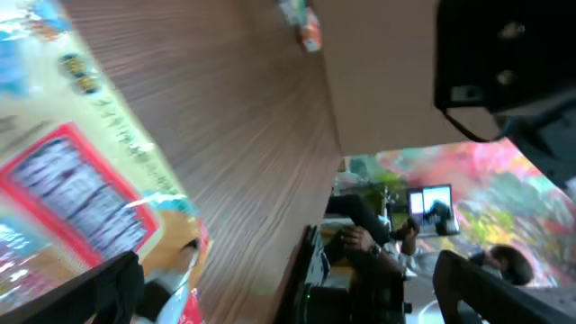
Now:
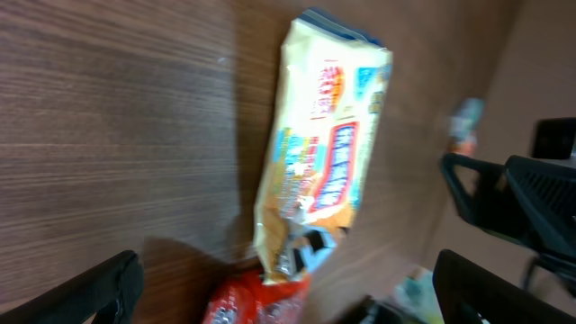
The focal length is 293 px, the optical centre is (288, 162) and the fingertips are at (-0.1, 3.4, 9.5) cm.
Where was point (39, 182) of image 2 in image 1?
out of view
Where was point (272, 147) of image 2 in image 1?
out of view
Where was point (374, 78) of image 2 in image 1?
[27, 37]
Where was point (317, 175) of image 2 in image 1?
[51, 252]
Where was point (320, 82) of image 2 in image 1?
out of view
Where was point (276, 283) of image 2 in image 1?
out of view
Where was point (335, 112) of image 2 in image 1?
out of view
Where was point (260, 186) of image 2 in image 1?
out of view
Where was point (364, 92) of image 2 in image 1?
[22, 77]
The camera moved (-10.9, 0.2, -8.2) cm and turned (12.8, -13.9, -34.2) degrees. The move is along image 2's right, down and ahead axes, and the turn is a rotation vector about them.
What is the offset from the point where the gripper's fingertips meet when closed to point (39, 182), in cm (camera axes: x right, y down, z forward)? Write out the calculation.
Same point in image 1: out of view, so can't triangulate
Estimated depth ≈ 12.7 cm
Right of the camera ≈ -11.0 cm
Down from the camera ≈ 0.9 cm
From the fingertips = (right, down, depth) − fingertips = (-11.0, 0.9, 12.7) − (-0.1, 3.4, 9.5) = (-10.9, -2.5, 3.2) cm
Would the fingertips close on that exact spot? no
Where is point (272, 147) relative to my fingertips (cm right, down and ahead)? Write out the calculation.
Same point in image 1: out of view, so can't triangulate
Estimated depth ≈ 20.7 cm
Right of the camera = (x − centre x) × depth / focal length = (272 − 288) × 20.7 / 293 = -1.1 cm
Down from the camera = (y − centre y) × depth / focal length = (147 − 162) × 20.7 / 293 = -1.1 cm
From the fingertips = (right, down, depth) − fingertips = (-1.1, -1.1, 20.7) − (-0.1, 3.4, 9.5) = (-1.0, -4.5, 11.2) cm
Would the fingertips close on that exact spot? no
